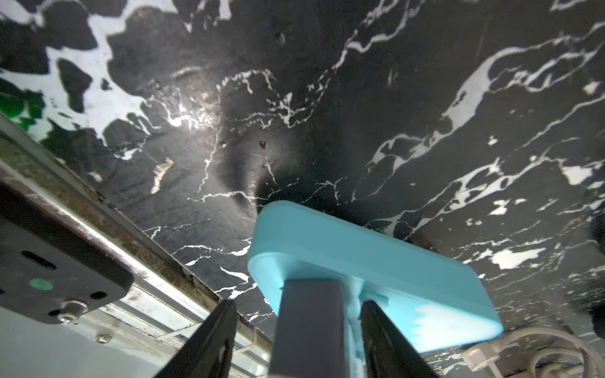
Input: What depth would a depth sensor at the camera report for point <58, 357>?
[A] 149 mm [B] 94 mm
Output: [A]
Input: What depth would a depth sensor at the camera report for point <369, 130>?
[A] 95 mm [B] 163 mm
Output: [A]
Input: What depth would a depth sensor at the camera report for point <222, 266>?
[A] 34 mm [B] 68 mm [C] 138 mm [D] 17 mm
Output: [C]
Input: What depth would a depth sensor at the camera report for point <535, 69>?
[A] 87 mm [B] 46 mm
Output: [A]
